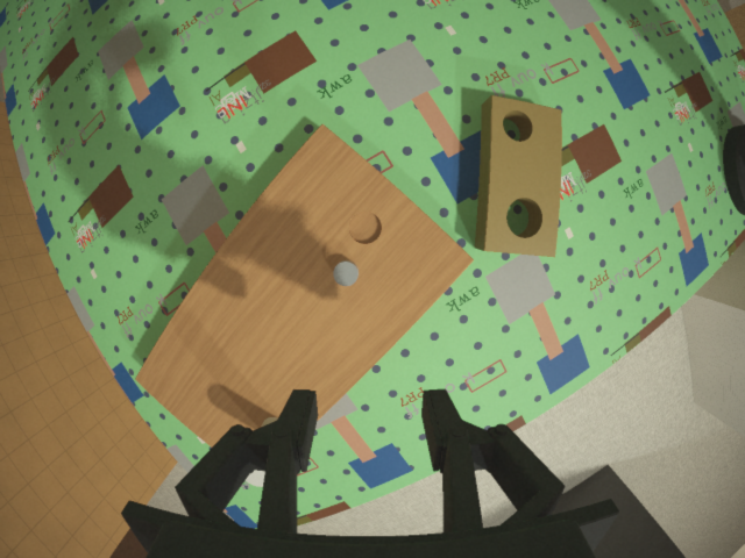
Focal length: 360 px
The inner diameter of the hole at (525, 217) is 24 millimetres.
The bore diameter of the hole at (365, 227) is 18 millimetres.
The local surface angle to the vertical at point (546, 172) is 90 degrees.
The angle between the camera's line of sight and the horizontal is 80 degrees.
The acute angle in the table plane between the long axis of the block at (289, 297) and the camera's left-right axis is 48 degrees.
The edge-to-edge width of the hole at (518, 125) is 19 millimetres.
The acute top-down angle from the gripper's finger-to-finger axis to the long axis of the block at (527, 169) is 87 degrees.
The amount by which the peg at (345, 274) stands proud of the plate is 7 millimetres.
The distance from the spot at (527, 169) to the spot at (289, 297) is 157 millimetres.
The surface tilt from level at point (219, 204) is 0 degrees.
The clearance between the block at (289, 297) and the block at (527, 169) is 8 millimetres.
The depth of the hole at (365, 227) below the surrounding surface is 4 millimetres.
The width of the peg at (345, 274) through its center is 13 millimetres.
